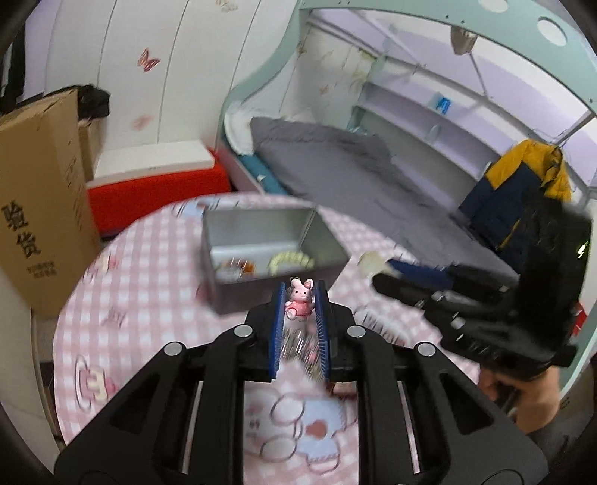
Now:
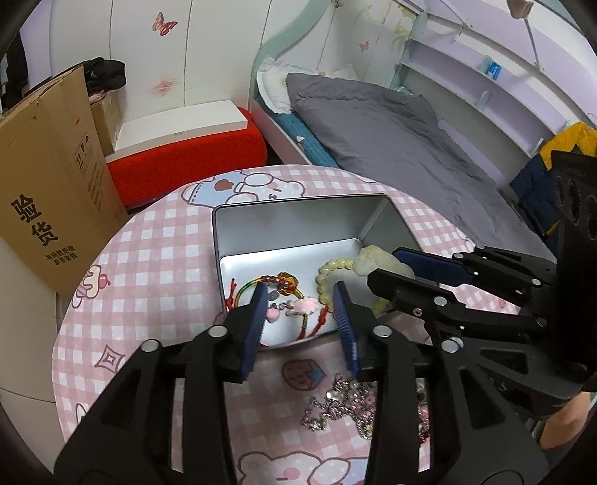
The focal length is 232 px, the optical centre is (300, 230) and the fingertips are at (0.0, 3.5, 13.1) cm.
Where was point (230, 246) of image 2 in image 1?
[212, 241]
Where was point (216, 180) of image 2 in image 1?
[197, 201]
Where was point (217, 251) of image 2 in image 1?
[208, 244]
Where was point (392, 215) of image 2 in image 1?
[319, 224]
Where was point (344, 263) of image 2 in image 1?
[288, 256]
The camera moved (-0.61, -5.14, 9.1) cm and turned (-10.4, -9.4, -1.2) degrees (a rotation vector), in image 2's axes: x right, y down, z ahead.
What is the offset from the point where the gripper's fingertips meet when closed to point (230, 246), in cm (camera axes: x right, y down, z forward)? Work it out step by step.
Match in image 1: (212, 241)
Lens distortion: small
With the camera's turn undone = (212, 241) rotated by (10.4, 9.4, 1.2) degrees = (253, 198)
Parallax in y = 198 - 246 = -48 px
Pixels from centre = 198 - 230 = -32 px
Depth = (focal length * move down - pixels from centre * move ahead) / parallax = (232 * (-5.14) - (-32) * 9.1) / (-48) = (-1192.48 - (-291.2)) / (-48) = -901.28 / (-48) = 18.8 cm
Right of the camera ~ -5.9 cm
Down from the camera ~ 1.4 cm
From the fingertips = (right, down, depth) - fingertips = (-5.9, 1.4, 18.8) - (0.0, 3.5, 13.1) = (-5.9, -2.1, 5.7) cm
If I closed now, would that point be between the fingertips? no
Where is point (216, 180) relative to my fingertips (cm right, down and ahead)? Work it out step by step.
Match in image 1: (197, 201)
Lens distortion: too large to triangulate
Estimated depth ~ 24.7 cm
Right of the camera ~ -9.5 cm
Down from the camera ~ -5.7 cm
From the fingertips = (right, down, depth) - fingertips = (-9.5, -5.7, 24.7) - (0.0, 3.5, 13.1) = (-9.5, -9.2, 11.6) cm
If I closed now, would that point be between the fingertips? no
